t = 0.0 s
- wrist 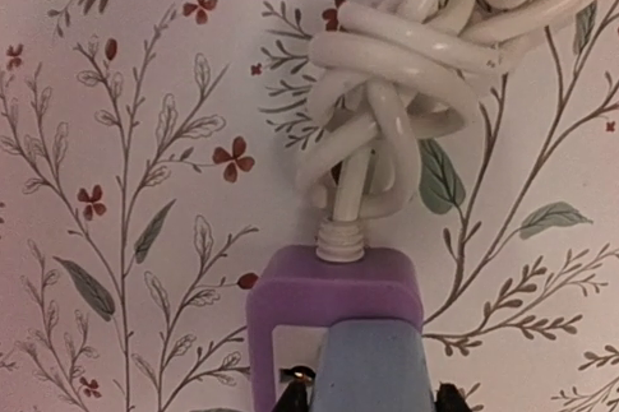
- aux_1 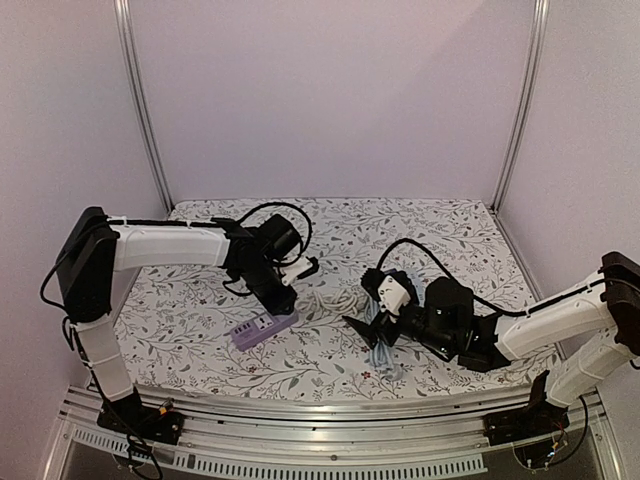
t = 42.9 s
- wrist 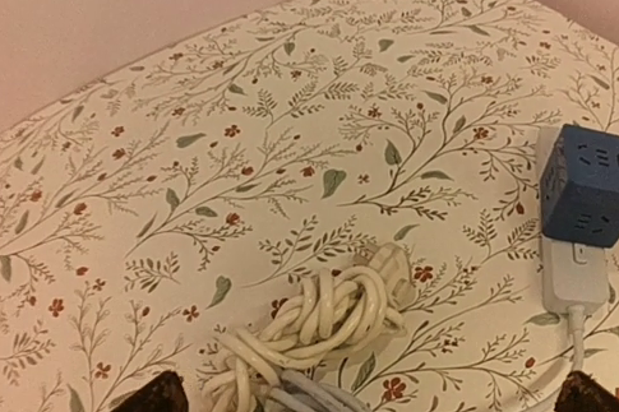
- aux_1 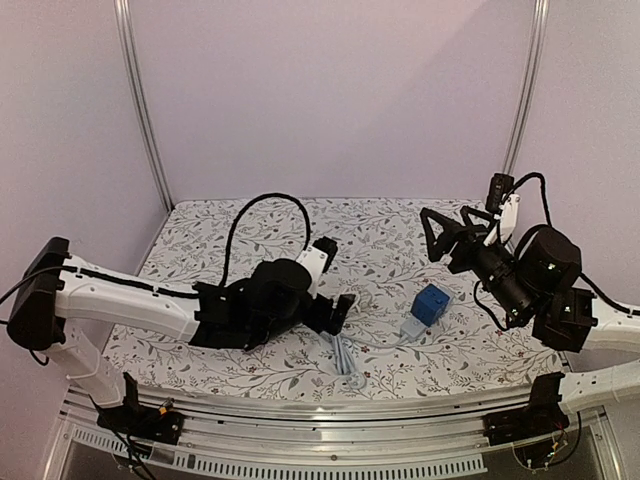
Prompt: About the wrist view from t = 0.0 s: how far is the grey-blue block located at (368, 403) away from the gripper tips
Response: My estimate: 21 millimeters.

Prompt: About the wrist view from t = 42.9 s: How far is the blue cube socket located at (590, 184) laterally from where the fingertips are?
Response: 136 millimeters right, approximately.

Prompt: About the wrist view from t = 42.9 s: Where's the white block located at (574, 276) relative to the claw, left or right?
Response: Right, as far as I can tell.

